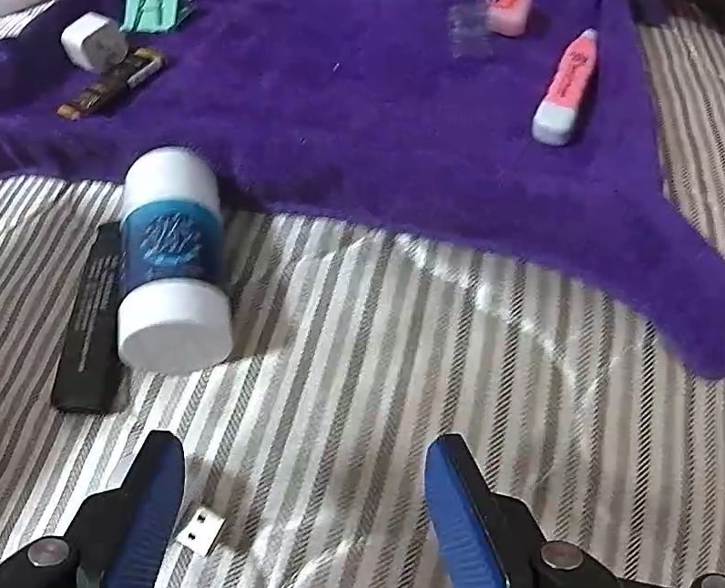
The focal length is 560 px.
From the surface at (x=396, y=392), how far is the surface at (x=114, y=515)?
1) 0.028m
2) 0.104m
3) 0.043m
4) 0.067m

2

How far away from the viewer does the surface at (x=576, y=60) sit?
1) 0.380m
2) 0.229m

2

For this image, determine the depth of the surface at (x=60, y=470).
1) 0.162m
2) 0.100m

1

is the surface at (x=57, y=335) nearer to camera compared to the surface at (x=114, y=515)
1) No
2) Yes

1

